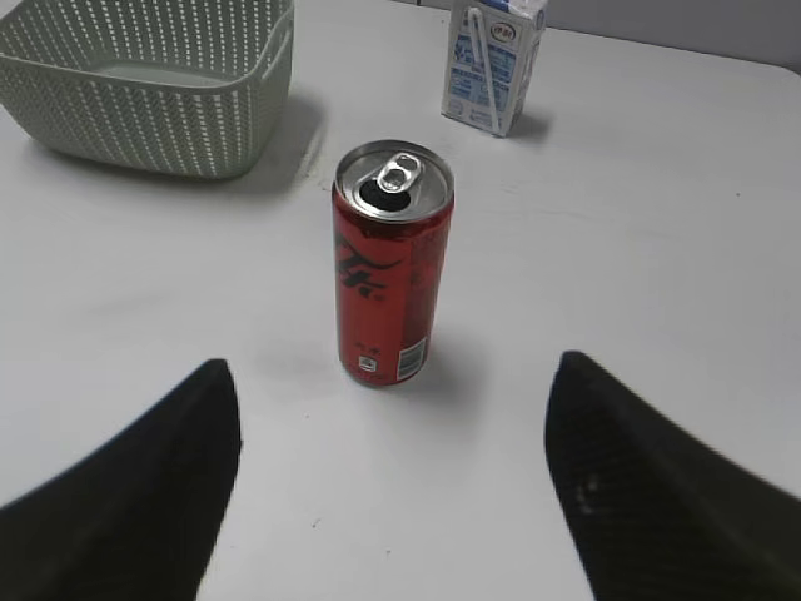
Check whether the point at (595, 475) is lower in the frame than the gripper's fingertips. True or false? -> True.
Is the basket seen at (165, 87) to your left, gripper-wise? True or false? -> true
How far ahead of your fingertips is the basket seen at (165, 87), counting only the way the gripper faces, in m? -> About 0.29 m, forward only.
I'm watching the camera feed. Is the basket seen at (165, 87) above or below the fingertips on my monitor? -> In the photo, the basket seen at (165, 87) is above the fingertips.
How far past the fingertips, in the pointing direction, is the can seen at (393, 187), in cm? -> 15 cm more.
